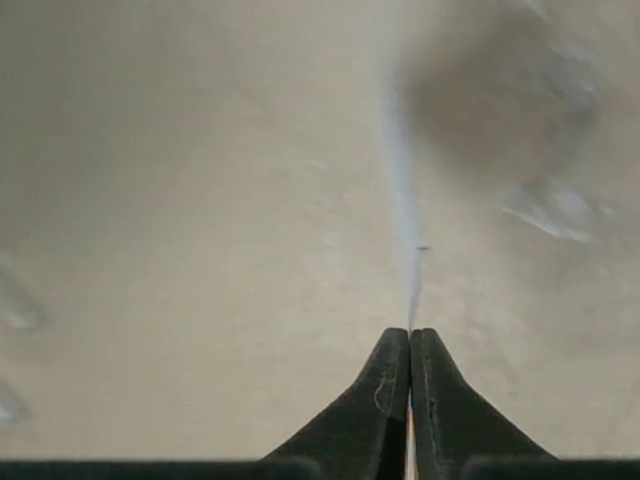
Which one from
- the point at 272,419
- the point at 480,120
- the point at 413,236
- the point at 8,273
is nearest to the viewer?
the point at 480,120

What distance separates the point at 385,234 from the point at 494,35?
0.257 ft

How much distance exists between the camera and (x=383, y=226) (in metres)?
0.242

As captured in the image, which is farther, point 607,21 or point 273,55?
point 273,55

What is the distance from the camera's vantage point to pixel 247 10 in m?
0.242

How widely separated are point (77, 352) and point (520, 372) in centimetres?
22.4

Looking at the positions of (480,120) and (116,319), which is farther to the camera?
(116,319)

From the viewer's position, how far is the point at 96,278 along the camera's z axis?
32.8 cm

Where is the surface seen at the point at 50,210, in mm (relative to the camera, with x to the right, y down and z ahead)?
(-120, -13, 327)

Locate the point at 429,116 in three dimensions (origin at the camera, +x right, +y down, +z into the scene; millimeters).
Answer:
(36, -40, 221)

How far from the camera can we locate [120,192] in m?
0.302

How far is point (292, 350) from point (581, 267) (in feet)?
0.410

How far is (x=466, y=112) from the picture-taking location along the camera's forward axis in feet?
0.700

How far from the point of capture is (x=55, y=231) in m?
0.331

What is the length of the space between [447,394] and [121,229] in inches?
9.26

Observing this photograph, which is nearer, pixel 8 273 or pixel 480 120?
pixel 480 120

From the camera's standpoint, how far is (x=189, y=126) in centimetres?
27.2

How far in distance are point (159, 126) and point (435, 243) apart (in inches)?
4.72

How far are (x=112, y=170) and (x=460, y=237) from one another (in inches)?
6.04

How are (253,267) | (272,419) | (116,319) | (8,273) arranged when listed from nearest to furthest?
1. (253,267)
2. (272,419)
3. (116,319)
4. (8,273)

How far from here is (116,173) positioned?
29.9cm

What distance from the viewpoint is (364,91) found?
22.9 centimetres

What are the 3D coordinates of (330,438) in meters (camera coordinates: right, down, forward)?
(0.001, 0.025, 0.085)
